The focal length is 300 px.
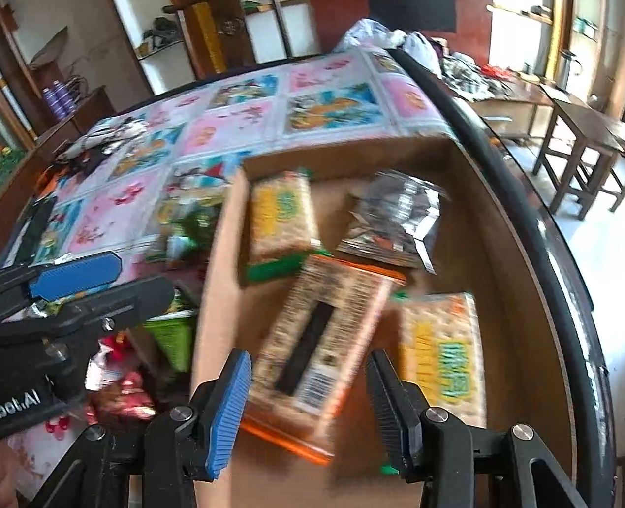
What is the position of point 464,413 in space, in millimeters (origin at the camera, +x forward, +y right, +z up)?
(130, 82, -83)

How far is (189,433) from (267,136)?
0.362m

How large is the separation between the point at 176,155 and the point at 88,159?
9.67 inches

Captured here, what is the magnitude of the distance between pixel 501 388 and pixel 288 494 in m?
0.146

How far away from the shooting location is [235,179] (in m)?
0.261

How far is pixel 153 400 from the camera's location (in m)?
0.174

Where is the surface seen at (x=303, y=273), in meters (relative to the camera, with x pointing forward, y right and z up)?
(0.199, -0.006, -0.013)

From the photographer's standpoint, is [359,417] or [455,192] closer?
[359,417]

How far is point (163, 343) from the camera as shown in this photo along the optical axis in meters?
0.173

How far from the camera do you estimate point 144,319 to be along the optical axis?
113 millimetres

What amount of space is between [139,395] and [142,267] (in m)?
0.136

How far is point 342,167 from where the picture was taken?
276mm

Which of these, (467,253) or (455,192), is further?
(455,192)

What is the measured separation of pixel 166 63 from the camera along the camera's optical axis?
1227 millimetres

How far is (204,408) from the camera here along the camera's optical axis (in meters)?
0.076

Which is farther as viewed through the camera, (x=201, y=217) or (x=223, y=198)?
(x=223, y=198)

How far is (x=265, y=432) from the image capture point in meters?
0.150

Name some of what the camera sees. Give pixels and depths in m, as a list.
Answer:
- green-ended cracker pack (281,228): 0.230 m
- silver pouch (394,222): 0.207 m
- orange-ended pack (321,356): 0.165 m
- box (498,252): 0.191 m
